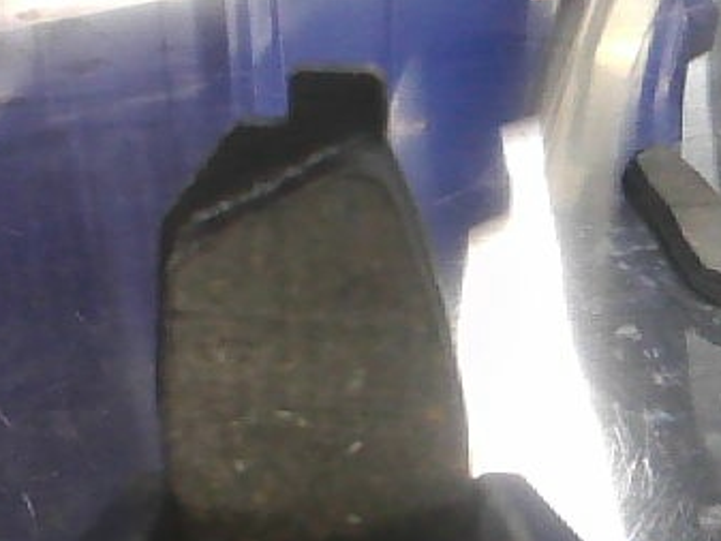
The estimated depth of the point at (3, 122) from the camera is 19.9in.
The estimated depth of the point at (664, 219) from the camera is 20.8in.
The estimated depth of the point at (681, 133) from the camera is 23.7in.
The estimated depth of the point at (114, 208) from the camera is 18.7in.
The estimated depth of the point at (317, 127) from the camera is 4.2in.
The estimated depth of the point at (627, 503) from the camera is 16.0in.
